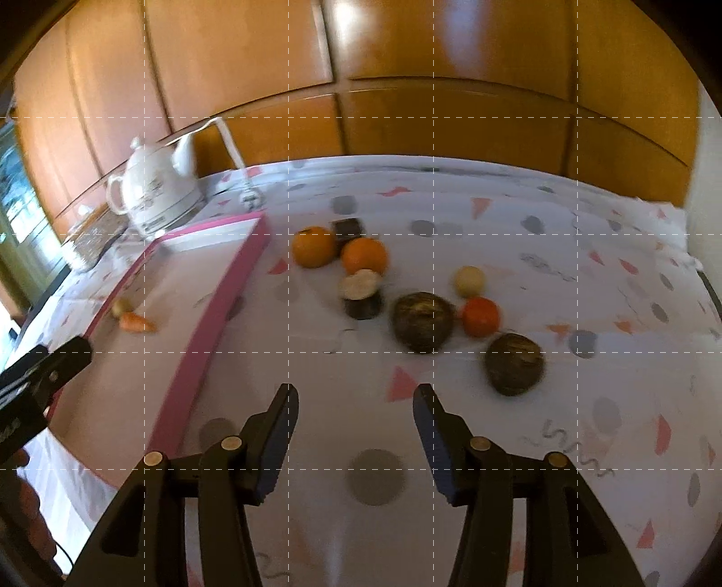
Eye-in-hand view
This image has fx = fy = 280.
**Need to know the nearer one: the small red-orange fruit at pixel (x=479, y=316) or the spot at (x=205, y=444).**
the spot at (x=205, y=444)

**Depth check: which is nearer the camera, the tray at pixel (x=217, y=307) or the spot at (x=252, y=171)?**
the tray at pixel (x=217, y=307)

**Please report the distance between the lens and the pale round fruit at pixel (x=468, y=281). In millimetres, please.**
210 millimetres

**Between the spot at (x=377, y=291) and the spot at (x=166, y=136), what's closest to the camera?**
the spot at (x=377, y=291)

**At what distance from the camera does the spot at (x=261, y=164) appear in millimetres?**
456 millimetres

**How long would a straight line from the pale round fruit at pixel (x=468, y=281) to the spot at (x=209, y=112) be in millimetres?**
548 millimetres

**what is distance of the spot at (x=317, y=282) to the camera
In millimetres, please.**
244 millimetres

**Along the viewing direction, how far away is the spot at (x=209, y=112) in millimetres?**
374 millimetres

